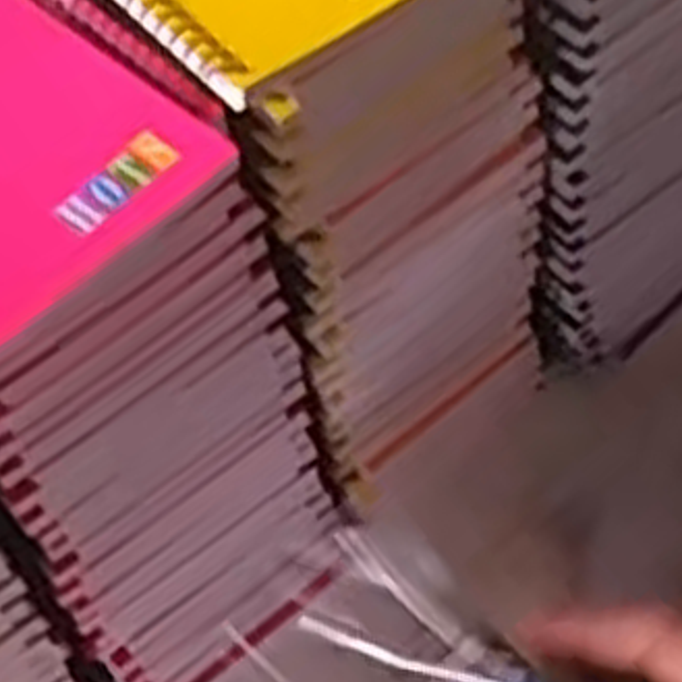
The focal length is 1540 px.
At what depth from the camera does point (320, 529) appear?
20.87 inches

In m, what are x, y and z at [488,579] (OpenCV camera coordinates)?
(0.055, 0.089, 0.579)

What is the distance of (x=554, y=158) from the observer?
48.0cm

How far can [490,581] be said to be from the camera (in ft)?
1.898

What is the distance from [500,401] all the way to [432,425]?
1.30 inches

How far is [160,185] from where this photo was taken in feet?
1.194

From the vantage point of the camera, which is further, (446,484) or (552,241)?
(446,484)

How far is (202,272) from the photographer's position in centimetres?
40.8

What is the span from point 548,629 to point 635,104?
0.172 m

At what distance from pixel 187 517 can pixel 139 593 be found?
0.030 meters

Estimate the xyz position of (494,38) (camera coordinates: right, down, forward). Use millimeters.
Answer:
(43, -85, 426)

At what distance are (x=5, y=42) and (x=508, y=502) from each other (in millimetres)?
275

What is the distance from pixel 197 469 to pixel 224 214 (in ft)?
0.321

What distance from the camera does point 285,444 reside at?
0.480 metres

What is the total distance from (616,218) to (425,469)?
11.7 cm

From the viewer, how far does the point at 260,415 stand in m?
0.466

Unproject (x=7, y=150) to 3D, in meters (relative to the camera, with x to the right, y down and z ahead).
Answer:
(-0.079, -0.046, 0.376)

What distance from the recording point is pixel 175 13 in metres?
0.372

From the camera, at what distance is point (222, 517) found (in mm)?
492
